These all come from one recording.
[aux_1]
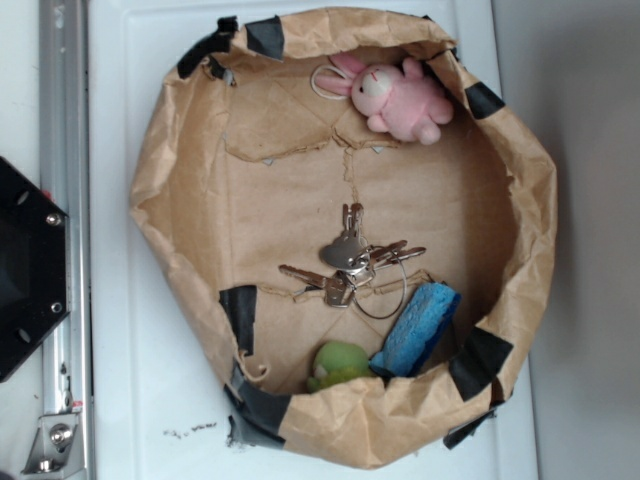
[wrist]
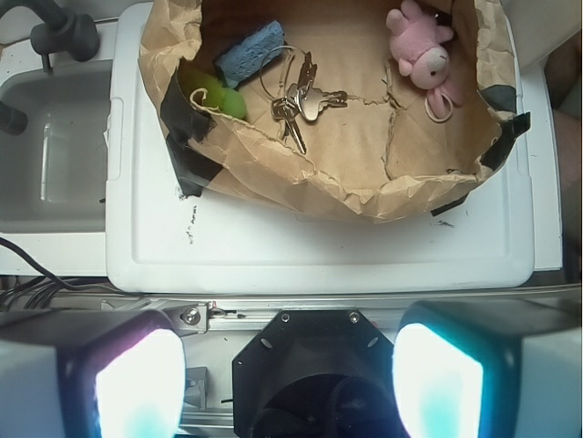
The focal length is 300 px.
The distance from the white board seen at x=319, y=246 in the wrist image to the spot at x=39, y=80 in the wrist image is 36.2 cm.
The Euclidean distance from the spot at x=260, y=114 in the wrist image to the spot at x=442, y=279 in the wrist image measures 23.0 cm.
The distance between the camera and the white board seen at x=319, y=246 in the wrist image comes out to 27.8 cm.
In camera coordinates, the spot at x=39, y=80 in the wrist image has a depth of 31.5 cm.
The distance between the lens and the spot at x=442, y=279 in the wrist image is 27.3 cm.
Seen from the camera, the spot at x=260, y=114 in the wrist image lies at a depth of 28.6 cm.
